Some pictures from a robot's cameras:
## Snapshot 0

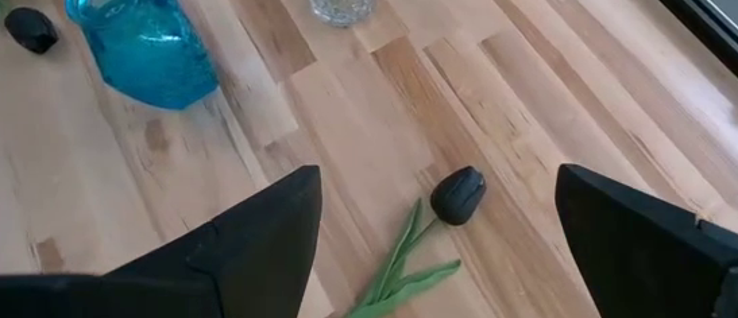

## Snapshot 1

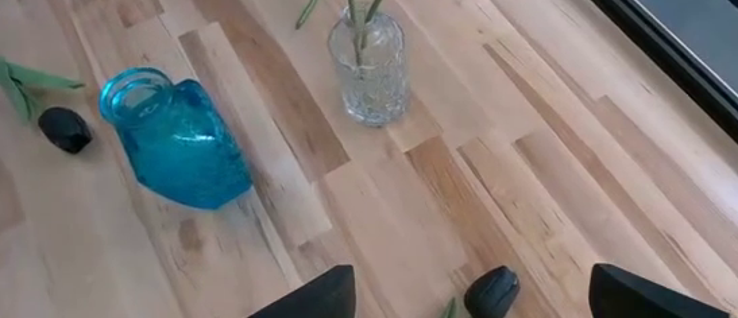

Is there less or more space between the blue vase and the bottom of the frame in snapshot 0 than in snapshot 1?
more
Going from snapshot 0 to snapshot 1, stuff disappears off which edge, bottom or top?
bottom
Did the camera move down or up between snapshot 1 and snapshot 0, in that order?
down
